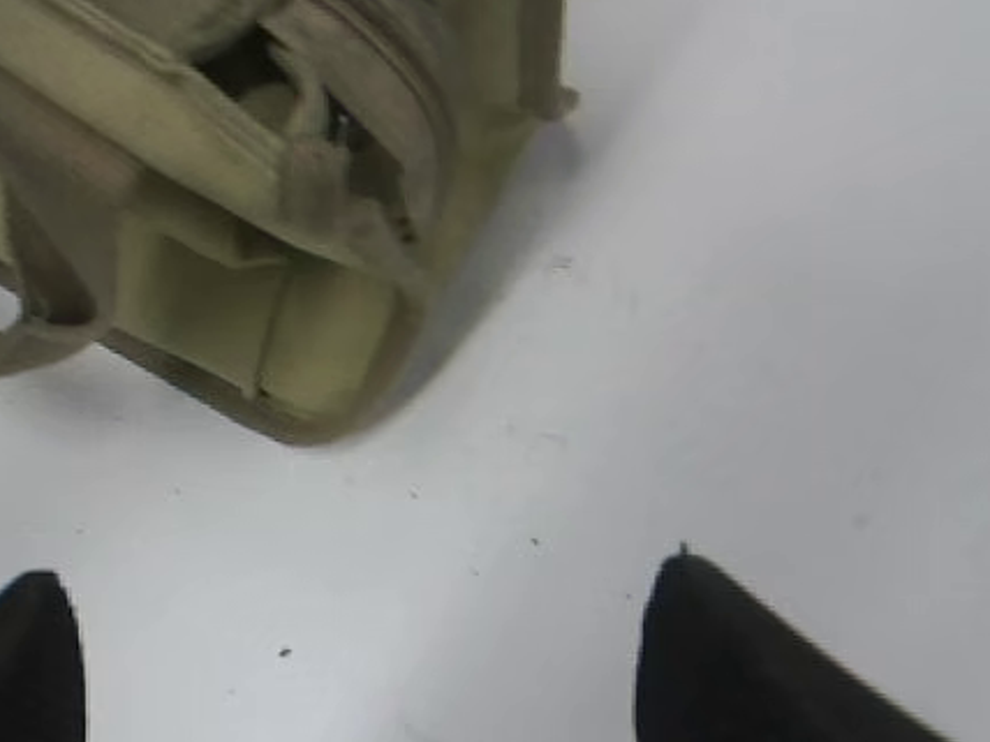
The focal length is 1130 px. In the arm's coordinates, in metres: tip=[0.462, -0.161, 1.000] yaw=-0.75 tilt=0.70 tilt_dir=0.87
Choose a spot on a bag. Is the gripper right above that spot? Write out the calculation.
Bag: pixel (225, 135)
Spot straight below the gripper: (382, 711)
Gap right in the picture ~ -0.025 m
Gap up in the picture ~ 0.096 m
Picture right, in the arm's axes = (cos(yaw), sin(yaw)) = (cos(-0.75), sin(-0.75)) = (0.732, -0.682)
Picture up, in the arm's axes = (-sin(yaw), cos(yaw)) = (0.682, 0.732)
Move = gap right * picture right + gap up * picture up = -0.025 * (0.732, -0.682) + 0.096 * (0.682, 0.732) = (0.047, 0.087) m
Target = tip + move = (0.462, -0.161) + (0.047, 0.087) = (0.509, -0.074) m
Distance to move = sqrt(0.047**2 + 0.087**2) = 0.099 m
Lined up (within 0.02 m)? 0.099 >= 0.02, so no
